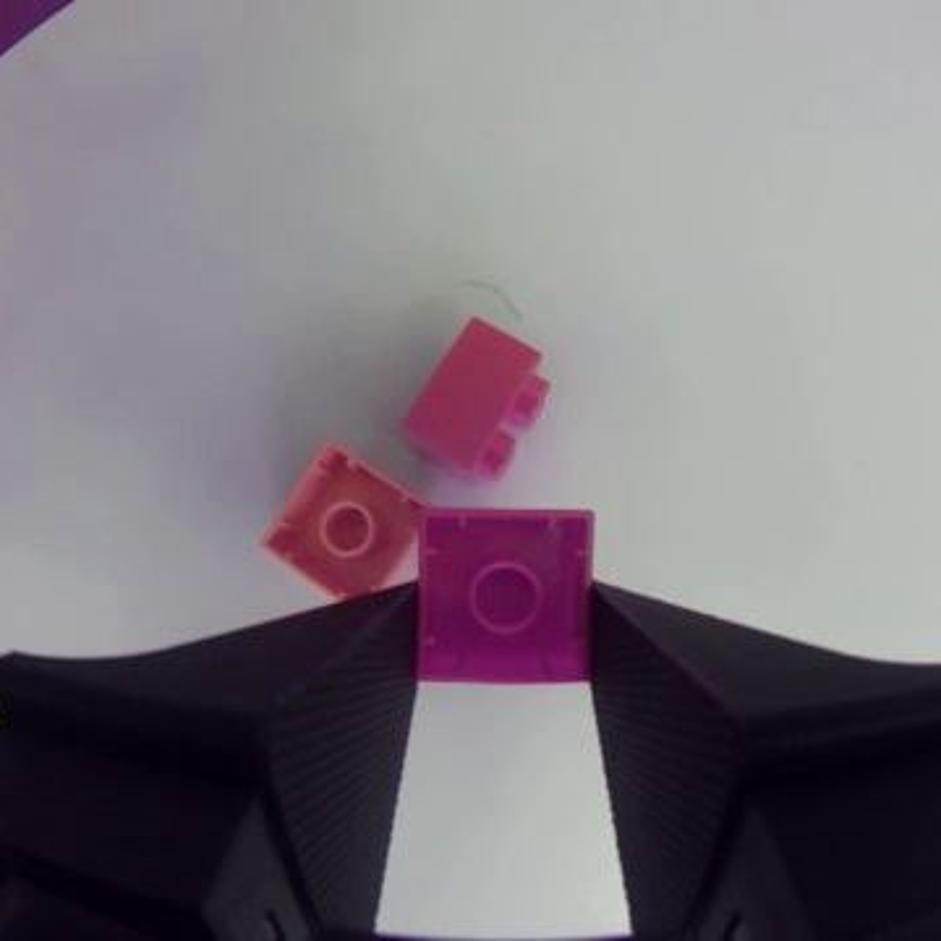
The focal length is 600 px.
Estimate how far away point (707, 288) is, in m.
0.173
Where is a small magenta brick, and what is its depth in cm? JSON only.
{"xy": [505, 581], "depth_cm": 10.6}
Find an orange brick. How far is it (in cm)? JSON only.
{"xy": [343, 524], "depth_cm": 13.7}
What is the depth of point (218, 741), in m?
0.037
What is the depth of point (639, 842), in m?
0.067
